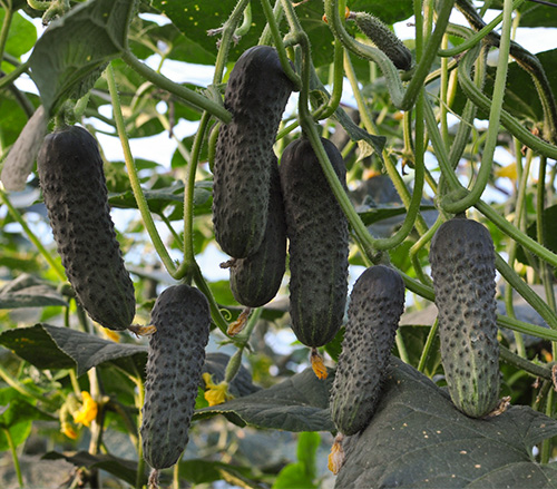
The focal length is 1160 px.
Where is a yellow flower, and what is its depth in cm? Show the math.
Pixel: (335, 457)
Opposite edges: (334, 473), (338, 437)
Size in the image = √((338 − 334)² + (473 − 437)²) = 36 px
True size ≈ 2.0 cm
Distance = focal length × true size ÷ size in the image = 1160 × 2.0 ÷ 36 = 64.4 cm
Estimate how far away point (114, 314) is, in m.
0.604
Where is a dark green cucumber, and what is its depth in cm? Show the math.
Pixel: (248, 150)
Opposite edges: (233, 255), (262, 46)
Size in the image = √((262 − 233)² + (255 − 46)²) = 211 px
True size ≈ 11.1 cm
Distance = focal length × true size ÷ size in the image = 1160 × 11.1 ÷ 211 = 61.0 cm
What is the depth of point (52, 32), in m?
0.511
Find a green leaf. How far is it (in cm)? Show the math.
Pixel: (282, 406)
Opposite edges: (194, 416), (328, 400)
Size in the image = √((328 − 194)² + (416 − 400)²) = 135 px
True size ≈ 8.8 cm
Distance = focal length × true size ÷ size in the image = 1160 × 8.8 ÷ 135 = 75.6 cm
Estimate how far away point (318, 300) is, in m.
0.629
